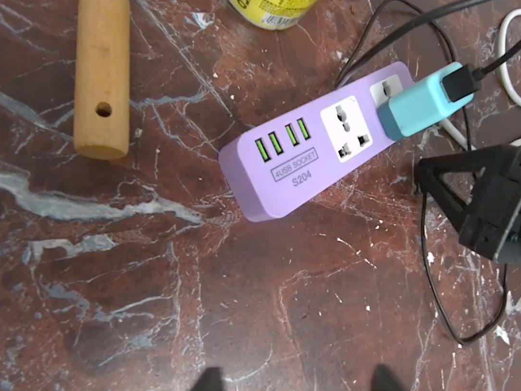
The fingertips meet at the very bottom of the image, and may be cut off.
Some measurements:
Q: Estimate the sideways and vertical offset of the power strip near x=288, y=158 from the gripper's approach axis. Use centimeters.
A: 0.3 centimeters left, 2.4 centimeters up
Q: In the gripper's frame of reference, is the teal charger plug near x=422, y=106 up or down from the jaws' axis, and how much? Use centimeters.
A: 4.7 centimeters up
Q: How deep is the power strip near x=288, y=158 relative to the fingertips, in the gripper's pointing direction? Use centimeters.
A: about 11.4 centimeters
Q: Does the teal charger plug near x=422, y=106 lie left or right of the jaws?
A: right
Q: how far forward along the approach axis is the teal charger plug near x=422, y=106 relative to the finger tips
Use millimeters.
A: about 138 millimeters
